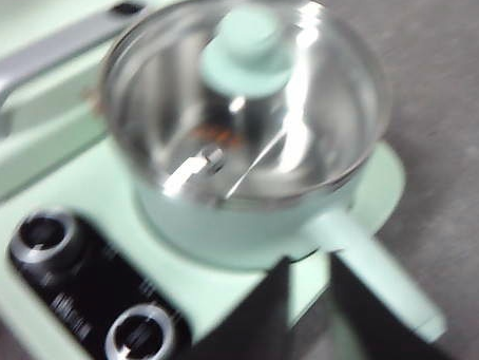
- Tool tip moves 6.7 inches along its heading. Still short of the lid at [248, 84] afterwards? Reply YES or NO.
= NO
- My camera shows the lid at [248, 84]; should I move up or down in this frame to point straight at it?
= up
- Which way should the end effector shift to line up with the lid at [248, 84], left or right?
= left
